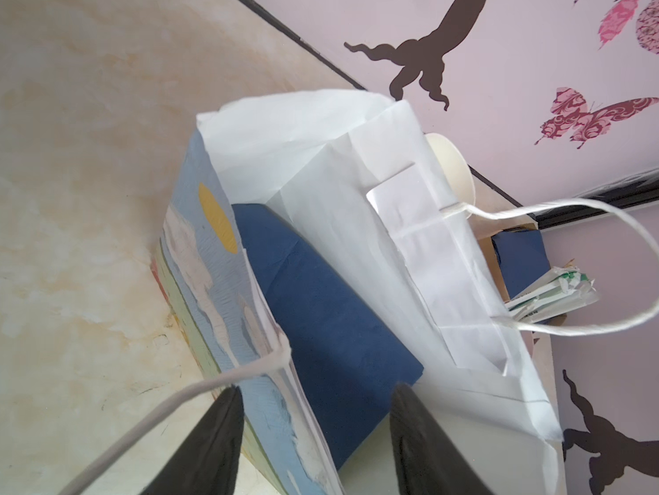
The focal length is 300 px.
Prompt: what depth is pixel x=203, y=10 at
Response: 16.2 in

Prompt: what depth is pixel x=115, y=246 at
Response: 11.7 in

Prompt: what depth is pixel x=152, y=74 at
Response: 13.8 in

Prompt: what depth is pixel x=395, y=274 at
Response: 8.4 in

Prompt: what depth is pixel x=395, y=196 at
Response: 7.5 in

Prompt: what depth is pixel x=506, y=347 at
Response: 7.2 in

